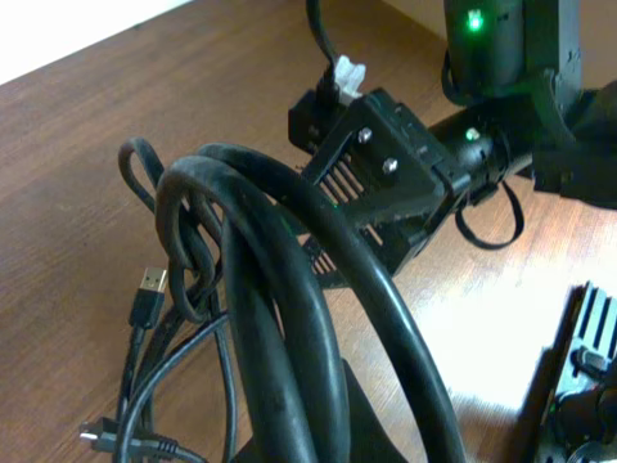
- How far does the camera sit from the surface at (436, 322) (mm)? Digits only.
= 480
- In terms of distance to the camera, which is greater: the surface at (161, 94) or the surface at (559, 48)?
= surface at (161, 94)
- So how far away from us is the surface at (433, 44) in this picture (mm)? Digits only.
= 780
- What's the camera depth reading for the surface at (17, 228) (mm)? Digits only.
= 443
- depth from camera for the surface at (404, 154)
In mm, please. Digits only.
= 202
